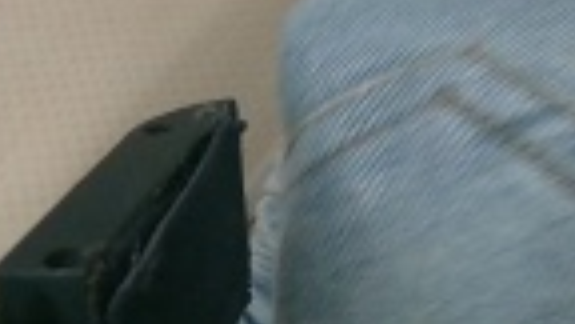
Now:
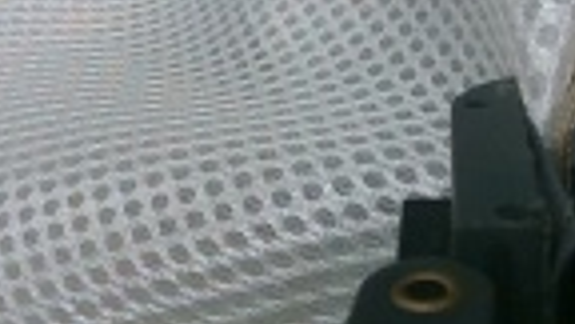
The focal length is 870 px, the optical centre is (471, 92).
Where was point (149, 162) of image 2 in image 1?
out of view
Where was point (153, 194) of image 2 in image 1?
out of view
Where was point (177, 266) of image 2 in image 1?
out of view
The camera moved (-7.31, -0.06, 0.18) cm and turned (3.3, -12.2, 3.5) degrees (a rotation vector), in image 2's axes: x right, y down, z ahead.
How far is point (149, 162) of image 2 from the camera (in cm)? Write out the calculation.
Same point in image 1: out of view, so can't triangulate
Depth ≈ 14.0 cm
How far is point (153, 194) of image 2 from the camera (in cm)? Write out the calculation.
Same point in image 1: out of view, so can't triangulate
Depth ≈ 13.3 cm
